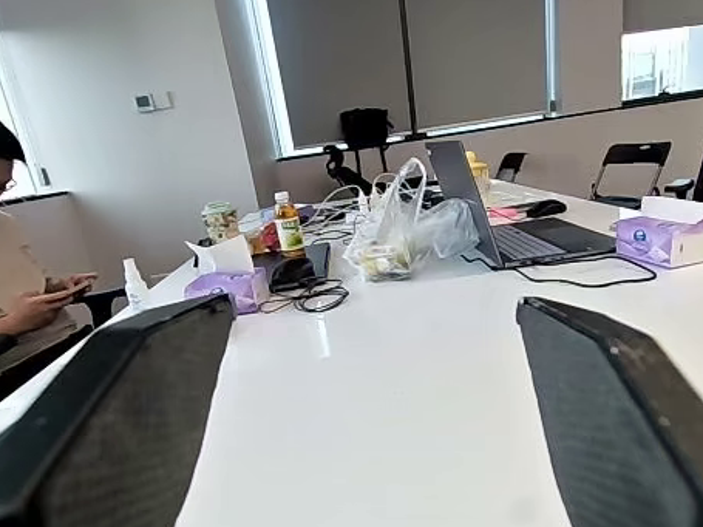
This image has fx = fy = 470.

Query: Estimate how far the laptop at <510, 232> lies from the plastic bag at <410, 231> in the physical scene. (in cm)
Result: About 30.7cm.
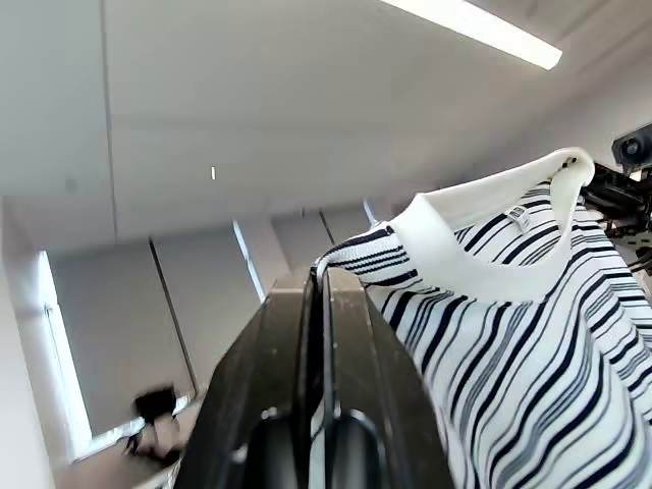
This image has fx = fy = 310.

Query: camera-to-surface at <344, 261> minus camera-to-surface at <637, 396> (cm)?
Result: About -8.7cm.
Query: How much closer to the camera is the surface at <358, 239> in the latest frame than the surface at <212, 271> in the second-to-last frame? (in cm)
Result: 69.1cm.
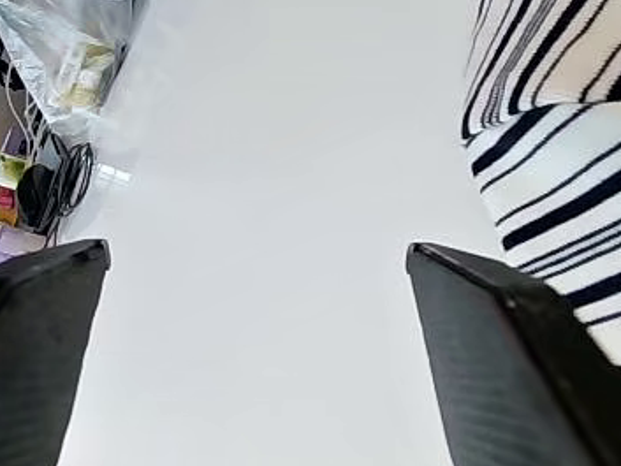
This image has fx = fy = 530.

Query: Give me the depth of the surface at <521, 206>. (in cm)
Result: About 14.6cm.
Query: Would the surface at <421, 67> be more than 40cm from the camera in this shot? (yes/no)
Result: No.
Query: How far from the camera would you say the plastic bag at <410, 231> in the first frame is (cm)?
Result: About 83.7cm.
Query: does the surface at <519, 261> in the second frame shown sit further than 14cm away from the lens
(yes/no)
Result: Yes.
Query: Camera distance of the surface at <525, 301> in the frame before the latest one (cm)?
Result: About 16.3cm.
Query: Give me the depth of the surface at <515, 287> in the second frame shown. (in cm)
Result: About 15.3cm.
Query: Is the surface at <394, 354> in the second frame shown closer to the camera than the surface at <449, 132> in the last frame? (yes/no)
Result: Yes.
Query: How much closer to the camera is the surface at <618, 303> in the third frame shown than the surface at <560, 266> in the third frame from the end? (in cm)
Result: 65.5cm.
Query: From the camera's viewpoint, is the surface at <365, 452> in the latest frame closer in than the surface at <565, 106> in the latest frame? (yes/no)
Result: No.
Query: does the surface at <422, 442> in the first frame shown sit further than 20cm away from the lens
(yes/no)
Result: Yes.
